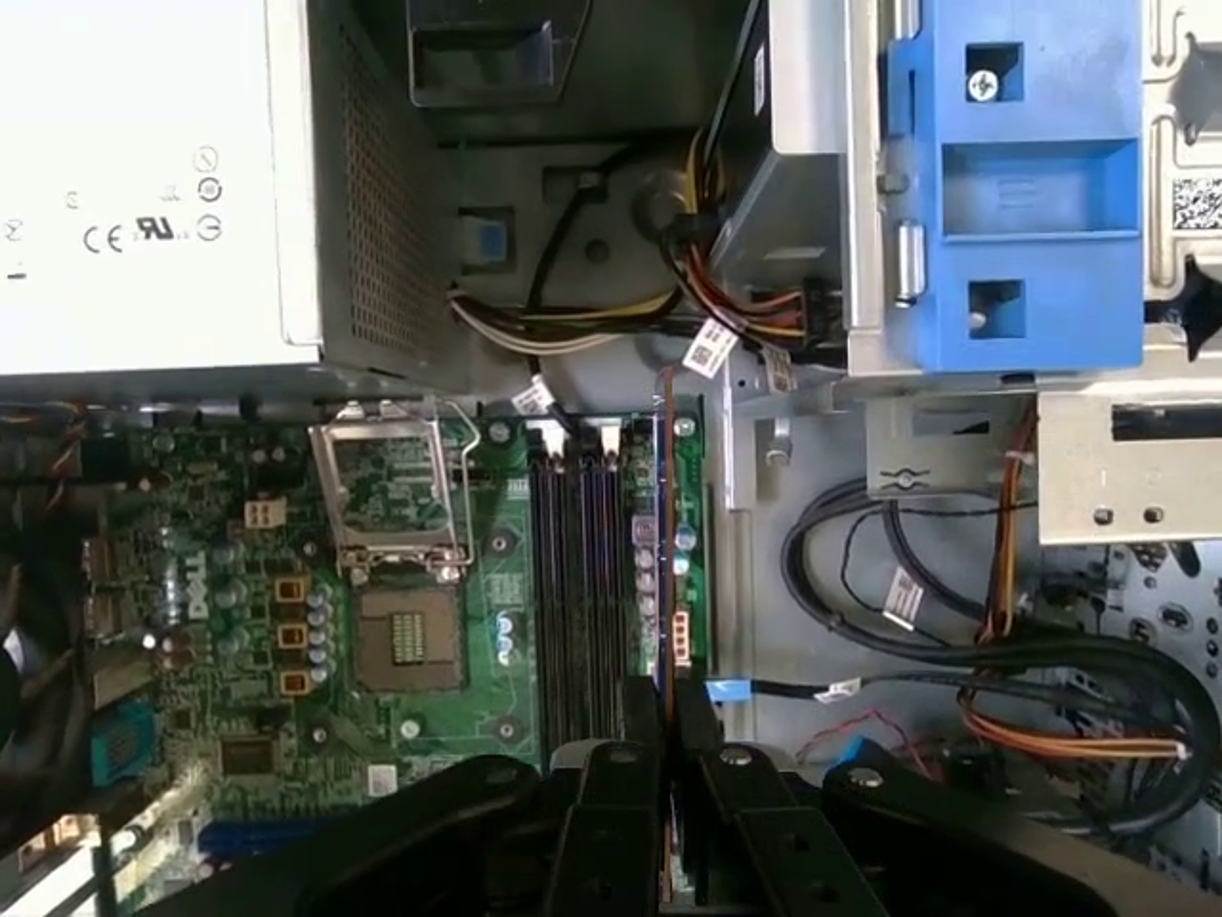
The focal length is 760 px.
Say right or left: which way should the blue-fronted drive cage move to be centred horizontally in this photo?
Left
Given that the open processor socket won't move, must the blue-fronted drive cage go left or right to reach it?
Left
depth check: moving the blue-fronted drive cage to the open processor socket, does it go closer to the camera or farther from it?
Farther
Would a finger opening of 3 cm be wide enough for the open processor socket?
Nope
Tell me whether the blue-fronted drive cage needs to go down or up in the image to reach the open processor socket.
Down
